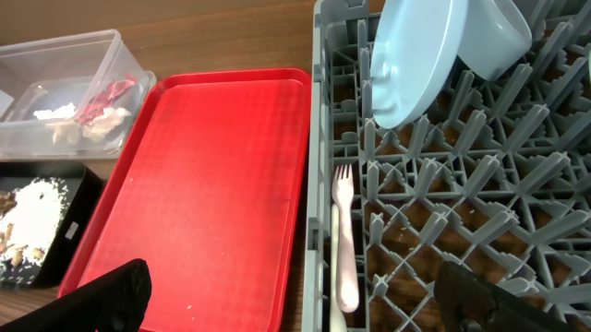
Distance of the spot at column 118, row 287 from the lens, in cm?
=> 7.8 cm
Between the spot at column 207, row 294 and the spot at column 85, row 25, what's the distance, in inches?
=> 27.8 in
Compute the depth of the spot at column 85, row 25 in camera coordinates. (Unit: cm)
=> 69.6 cm
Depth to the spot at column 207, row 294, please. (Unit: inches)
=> 13.9 in
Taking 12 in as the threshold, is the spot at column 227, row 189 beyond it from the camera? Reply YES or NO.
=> YES
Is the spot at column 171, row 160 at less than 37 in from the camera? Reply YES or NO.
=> YES
